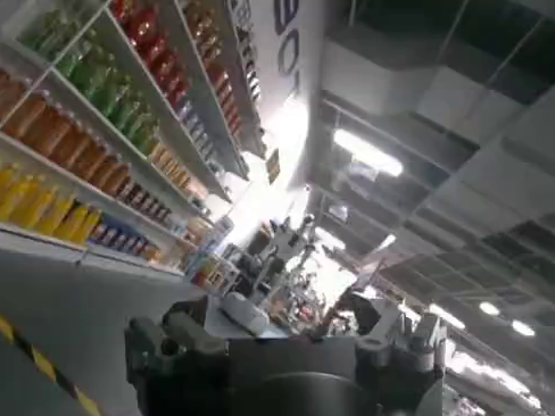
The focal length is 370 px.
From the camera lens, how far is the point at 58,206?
186.6 centimetres

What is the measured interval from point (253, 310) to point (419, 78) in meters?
3.613

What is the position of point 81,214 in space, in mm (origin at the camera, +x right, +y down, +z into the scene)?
(-1106, 35, 2035)

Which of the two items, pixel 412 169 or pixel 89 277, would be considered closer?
pixel 89 277

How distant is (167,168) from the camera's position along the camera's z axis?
2.713m

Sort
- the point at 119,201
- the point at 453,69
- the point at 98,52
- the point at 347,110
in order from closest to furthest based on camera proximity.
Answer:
the point at 98,52
the point at 119,201
the point at 453,69
the point at 347,110

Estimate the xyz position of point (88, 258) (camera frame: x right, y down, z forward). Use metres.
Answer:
(-1.229, 0.327, 2.341)

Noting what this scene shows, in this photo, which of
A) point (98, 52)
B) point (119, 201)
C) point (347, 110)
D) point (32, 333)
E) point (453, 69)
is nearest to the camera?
point (32, 333)

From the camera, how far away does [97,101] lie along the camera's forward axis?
5.661 feet

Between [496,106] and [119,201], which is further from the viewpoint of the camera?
[496,106]

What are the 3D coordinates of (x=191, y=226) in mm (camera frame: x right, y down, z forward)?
(-1023, 222, 4364)

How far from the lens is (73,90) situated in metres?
1.506

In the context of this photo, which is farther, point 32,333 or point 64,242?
point 64,242

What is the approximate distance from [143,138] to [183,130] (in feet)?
1.161

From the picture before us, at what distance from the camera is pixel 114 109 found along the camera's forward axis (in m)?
1.837

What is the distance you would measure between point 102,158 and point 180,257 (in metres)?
2.538

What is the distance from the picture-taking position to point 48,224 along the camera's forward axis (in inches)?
72.44

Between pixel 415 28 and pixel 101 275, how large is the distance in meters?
4.309

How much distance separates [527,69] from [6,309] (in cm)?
492.4

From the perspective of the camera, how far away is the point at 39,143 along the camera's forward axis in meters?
1.581

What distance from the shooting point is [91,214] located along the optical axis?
2.106 meters

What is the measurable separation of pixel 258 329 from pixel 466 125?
155.80 inches

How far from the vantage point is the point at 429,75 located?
480.2 cm
